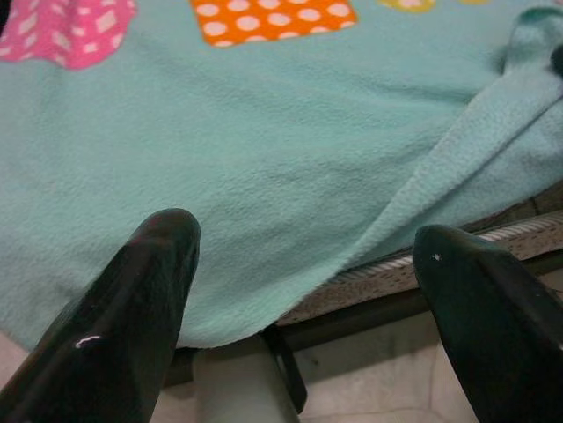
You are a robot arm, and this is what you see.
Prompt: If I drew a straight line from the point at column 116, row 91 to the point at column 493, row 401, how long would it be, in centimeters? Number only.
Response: 25.8

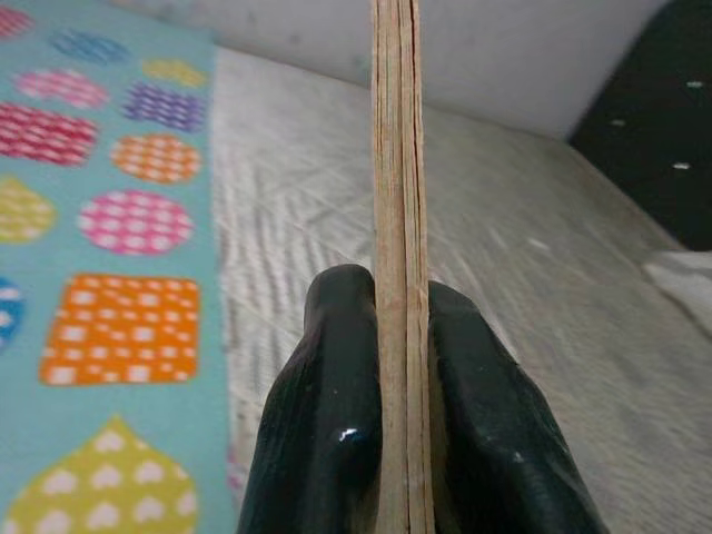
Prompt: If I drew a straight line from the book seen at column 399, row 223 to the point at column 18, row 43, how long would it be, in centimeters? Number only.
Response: 99.4

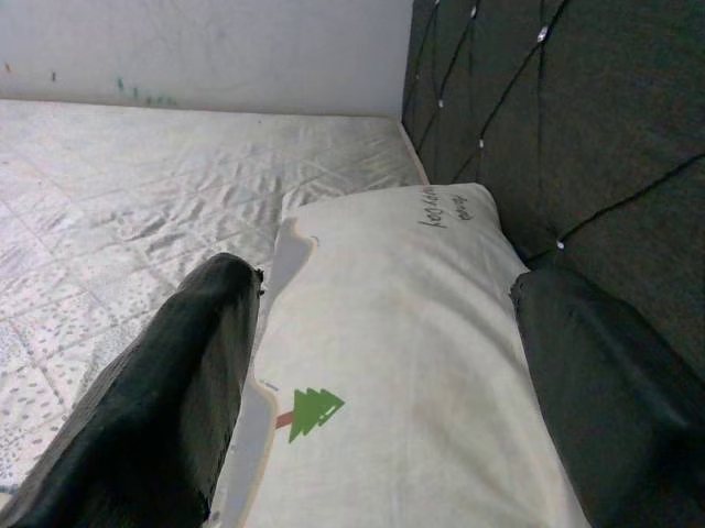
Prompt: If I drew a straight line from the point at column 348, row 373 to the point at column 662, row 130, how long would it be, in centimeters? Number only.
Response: 30.9

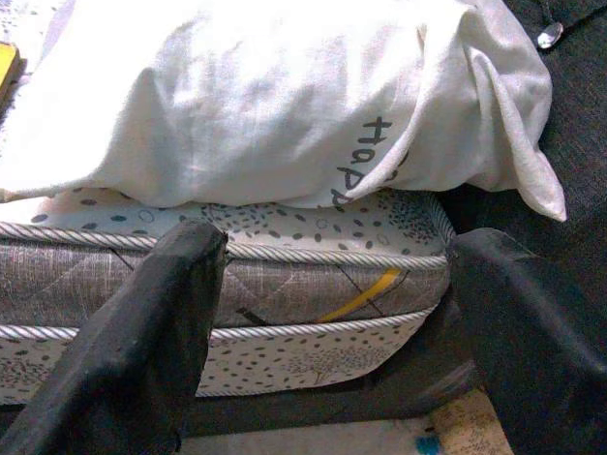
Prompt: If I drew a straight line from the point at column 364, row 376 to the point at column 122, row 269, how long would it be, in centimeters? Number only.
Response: 33.9

